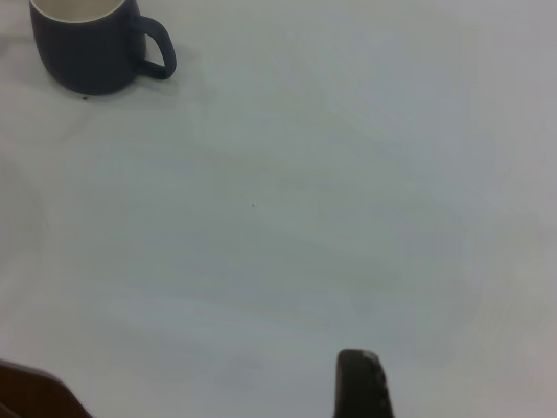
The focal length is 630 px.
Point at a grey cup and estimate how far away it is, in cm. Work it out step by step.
Pixel: (90, 32)
Endpoints: (36, 41), (139, 13)
Size in the image = √((139 - 36)² + (41 - 13)²) = 107 px
Real size ≈ 8.9 cm
Depth = focal length × real size / size in the image = 630 × 8.9 / 107 = 52.4 cm
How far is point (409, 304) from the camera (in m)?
0.490
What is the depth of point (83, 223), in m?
0.513
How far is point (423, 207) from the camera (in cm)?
53.3
